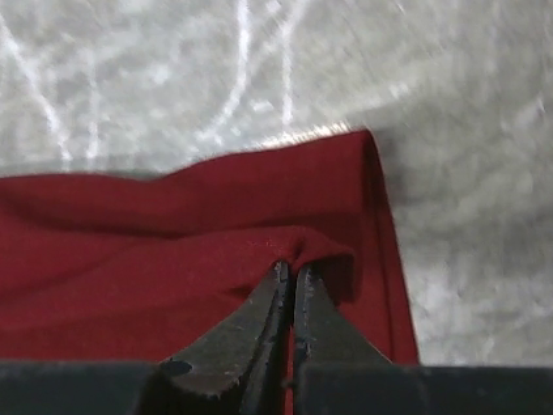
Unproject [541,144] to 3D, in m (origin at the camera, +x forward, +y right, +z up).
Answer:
(0.183, 0.098, 0.023)

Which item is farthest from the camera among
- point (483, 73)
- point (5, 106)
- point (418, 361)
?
point (5, 106)

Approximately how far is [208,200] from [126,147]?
51 millimetres

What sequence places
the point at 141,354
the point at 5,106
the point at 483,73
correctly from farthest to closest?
the point at 5,106 > the point at 141,354 > the point at 483,73

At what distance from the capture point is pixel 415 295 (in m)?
0.21

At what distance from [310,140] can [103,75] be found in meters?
0.11

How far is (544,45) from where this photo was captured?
17.8 cm

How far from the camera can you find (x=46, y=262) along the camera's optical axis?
256mm

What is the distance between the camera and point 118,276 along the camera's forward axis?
241 mm

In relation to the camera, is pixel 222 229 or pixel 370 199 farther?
pixel 222 229

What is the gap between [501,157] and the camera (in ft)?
0.62

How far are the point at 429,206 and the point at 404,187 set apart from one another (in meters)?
0.01

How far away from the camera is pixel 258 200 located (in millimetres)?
220

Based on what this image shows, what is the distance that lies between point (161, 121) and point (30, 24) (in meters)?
0.09

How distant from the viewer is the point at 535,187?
0.18 metres

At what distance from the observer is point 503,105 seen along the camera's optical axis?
0.19 m

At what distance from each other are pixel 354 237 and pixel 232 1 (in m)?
0.11

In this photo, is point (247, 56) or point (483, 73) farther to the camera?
point (247, 56)

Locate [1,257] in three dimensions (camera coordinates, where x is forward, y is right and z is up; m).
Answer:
(0.264, -0.136, -0.025)

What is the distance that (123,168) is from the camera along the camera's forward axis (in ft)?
0.82

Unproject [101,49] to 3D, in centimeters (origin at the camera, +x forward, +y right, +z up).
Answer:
(24.5, -8.1, 7.4)

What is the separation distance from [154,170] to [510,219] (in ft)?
0.51

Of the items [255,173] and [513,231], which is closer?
[513,231]
